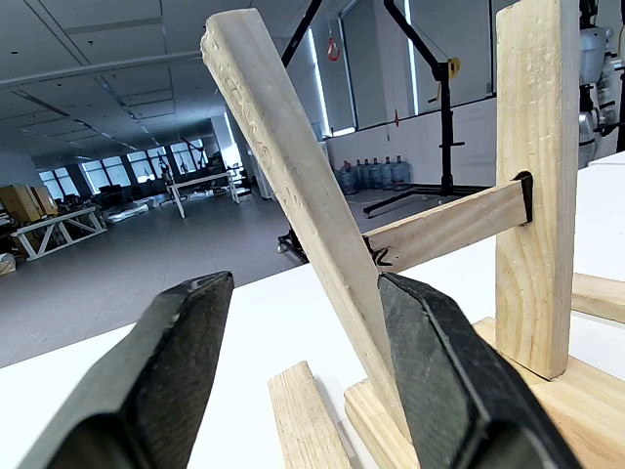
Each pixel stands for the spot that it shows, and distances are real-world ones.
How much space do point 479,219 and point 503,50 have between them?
3.96 inches

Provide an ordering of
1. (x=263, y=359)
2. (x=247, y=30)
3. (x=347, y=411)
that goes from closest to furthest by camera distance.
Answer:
(x=247, y=30) < (x=347, y=411) < (x=263, y=359)

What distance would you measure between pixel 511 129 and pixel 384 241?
0.363 ft

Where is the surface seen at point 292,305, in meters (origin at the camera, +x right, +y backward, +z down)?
(-0.026, -0.378, 0.063)

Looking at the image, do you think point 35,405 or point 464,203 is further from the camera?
point 35,405

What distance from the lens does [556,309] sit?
6.84 inches

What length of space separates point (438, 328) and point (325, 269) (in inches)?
3.05

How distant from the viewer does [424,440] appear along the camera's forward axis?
67 millimetres

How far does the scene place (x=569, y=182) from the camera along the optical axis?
0.163 m

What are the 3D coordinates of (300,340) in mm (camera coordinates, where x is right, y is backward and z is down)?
(-13, -310, 89)

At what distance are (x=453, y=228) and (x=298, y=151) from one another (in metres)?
0.096

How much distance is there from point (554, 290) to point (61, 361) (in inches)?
20.22

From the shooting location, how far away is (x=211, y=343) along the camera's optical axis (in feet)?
0.263

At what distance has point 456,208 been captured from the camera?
159 mm

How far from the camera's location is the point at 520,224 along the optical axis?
180 mm

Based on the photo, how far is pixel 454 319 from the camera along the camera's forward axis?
0.213ft

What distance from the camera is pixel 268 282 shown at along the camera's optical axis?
18.00 inches

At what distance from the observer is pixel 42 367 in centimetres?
37.0

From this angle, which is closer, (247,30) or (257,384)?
(247,30)

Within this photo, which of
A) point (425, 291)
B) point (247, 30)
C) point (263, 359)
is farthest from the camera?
point (263, 359)

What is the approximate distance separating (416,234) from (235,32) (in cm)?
11.5

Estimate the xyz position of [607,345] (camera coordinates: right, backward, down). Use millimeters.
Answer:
(222, -221, 67)
